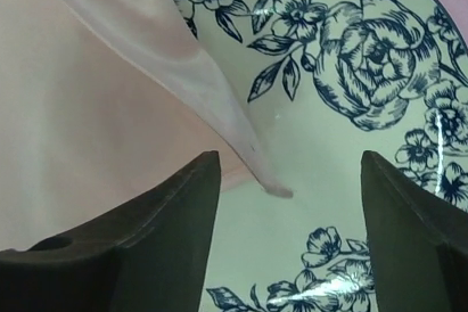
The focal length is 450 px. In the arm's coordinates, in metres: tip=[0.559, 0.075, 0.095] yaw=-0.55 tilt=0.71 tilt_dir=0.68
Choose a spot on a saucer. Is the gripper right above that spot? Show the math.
Saucer: at (344, 58)
Going straight down, the gripper lands at: (251, 115)
Offset right in the picture ≈ 0.046 m
Offset up in the picture ≈ 0.026 m
Picture right, in the arm's axes = (cos(yaw), sin(yaw)) = (cos(-0.55), sin(-0.55)) = (0.853, -0.523)
Picture up, in the arm's axes = (-sin(yaw), cos(yaw)) = (0.523, 0.853)
Move = offset right · picture right + offset up · picture up = 0.046 · (0.853, -0.523) + 0.026 · (0.523, 0.853) = (0.053, -0.002) m
New position = tip + move = (0.559, 0.075) + (0.053, -0.002) = (0.612, 0.073) m
Distance to move = √(0.053² + (-0.002)²) = 0.053 m
Lined up (within 0.02 m)? 0.053 ≥ 0.02, so no
